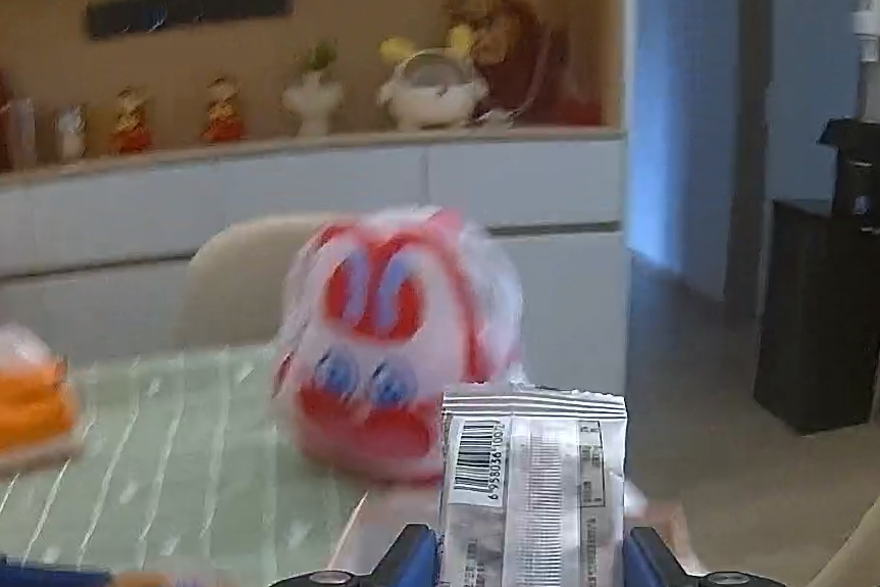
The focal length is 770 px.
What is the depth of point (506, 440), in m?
0.147
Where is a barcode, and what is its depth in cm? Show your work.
Pixel: (479, 440)
Edges: (475, 505), (479, 419)
Size in pixels = sqrt((479 - 475)^2 + (505 - 419)^2) = 86 px
Physical size: about 1.7 cm
Distance = focal length * physical size / size in pixels = 770 * 1.7 / 86 = 15.2 cm
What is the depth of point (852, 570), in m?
0.705
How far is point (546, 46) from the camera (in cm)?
168.0
